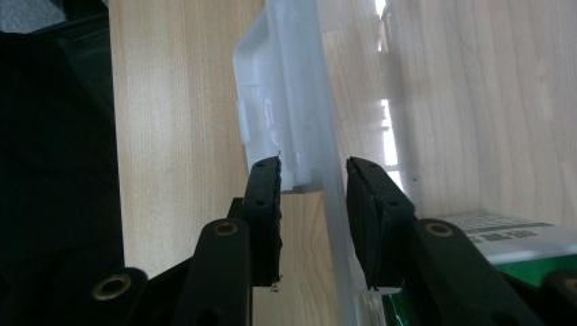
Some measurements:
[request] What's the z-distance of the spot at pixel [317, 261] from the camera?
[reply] 17.7 cm.
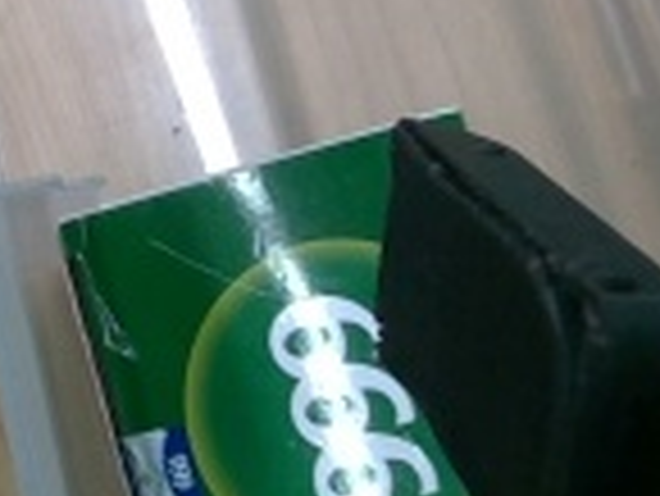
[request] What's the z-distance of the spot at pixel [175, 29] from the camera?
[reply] 25.5 cm.
